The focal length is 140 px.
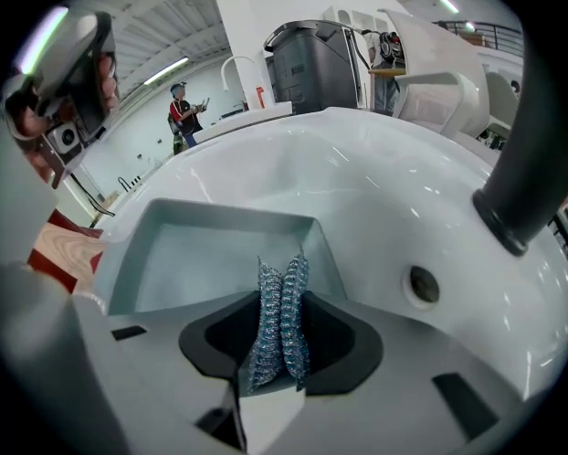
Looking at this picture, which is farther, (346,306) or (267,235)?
(267,235)

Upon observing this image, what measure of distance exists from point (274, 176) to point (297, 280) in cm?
18.8

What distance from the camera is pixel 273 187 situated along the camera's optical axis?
241 mm

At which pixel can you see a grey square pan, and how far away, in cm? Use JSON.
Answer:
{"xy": [207, 259], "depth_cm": 13.5}

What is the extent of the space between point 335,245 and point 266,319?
10.5 centimetres

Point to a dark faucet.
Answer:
[531,167]

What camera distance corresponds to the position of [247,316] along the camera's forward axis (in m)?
0.075

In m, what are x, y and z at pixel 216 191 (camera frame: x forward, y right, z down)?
(0.234, -0.123, -0.066)

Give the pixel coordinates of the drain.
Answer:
[422, 284]

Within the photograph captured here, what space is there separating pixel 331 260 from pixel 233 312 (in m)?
0.113

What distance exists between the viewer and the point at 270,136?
0.684 feet

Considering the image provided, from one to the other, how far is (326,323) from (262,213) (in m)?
0.126

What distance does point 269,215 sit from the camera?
0.533 feet

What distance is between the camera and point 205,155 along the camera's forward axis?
213 mm

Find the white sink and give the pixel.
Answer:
(358,185)

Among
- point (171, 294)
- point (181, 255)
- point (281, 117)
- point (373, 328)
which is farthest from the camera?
point (281, 117)

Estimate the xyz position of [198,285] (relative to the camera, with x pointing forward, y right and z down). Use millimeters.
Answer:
(119, -85, 58)

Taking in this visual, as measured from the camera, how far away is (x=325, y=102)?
66.5cm

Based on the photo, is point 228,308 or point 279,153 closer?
point 228,308

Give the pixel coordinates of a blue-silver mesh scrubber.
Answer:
(275, 316)

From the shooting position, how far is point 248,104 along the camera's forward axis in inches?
36.67

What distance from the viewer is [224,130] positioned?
49.9cm
